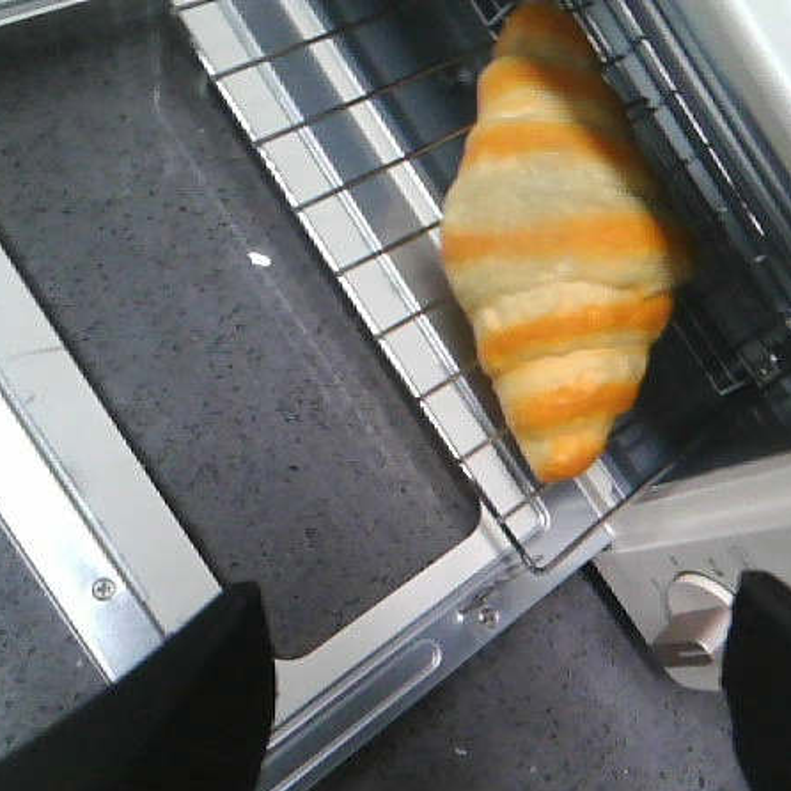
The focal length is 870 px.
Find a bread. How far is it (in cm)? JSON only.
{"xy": [566, 252], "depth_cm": 25.3}
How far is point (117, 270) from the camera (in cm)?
30.8
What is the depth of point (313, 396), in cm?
32.9
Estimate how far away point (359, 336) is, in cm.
34.3
